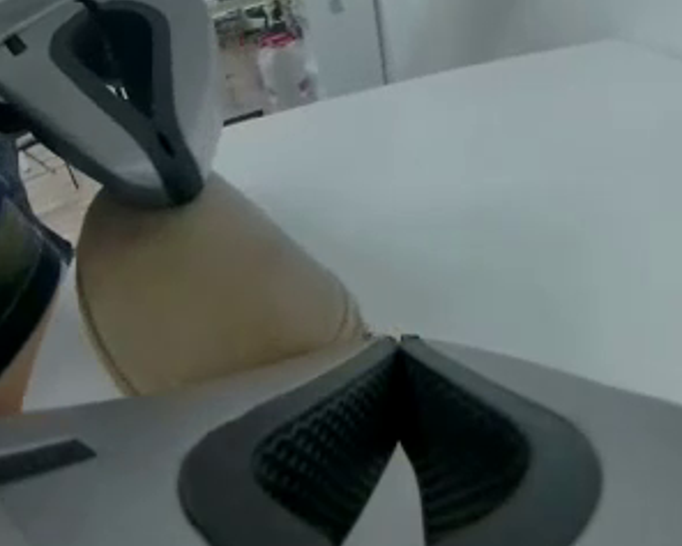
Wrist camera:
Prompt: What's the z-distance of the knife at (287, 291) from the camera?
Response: I don't see a knife.

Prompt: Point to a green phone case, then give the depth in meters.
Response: The camera can't see the green phone case from here.

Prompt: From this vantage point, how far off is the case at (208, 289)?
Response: From the viewpoint of this photo, the case at (208, 289) is 0.113 m away.

